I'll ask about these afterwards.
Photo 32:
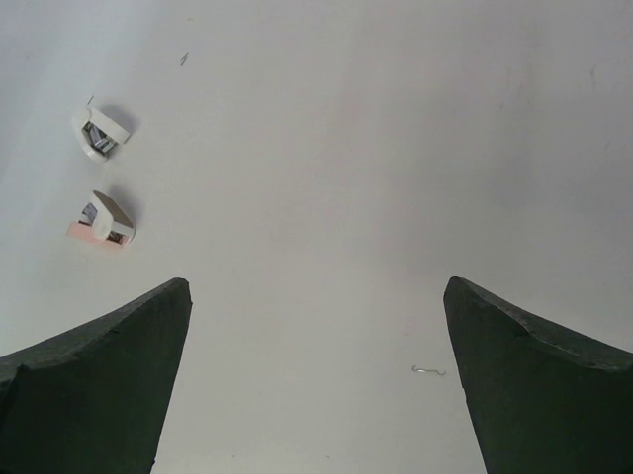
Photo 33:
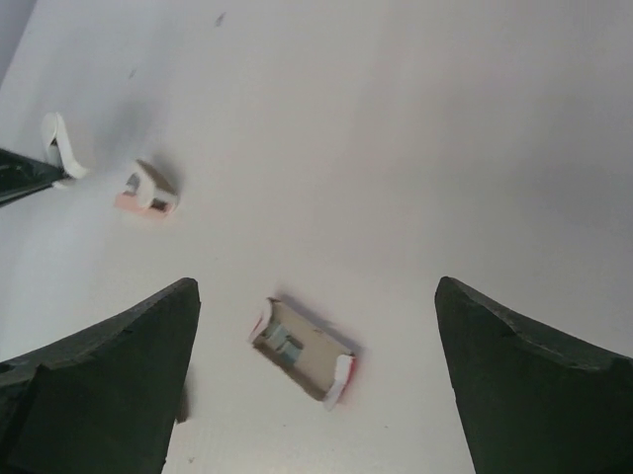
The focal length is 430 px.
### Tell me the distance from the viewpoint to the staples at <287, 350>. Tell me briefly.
Approximately 29.3 centimetres.

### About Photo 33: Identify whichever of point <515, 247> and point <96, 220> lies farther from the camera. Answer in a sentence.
The more distant is point <96, 220>.

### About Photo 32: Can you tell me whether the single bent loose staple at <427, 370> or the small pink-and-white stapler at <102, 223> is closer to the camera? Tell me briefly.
Going with the single bent loose staple.

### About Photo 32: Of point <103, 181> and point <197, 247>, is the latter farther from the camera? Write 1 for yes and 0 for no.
0

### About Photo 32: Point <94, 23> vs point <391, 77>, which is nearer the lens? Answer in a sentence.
Point <391, 77> is closest.

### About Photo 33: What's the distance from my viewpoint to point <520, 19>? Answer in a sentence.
I'd estimate 27.9 centimetres.

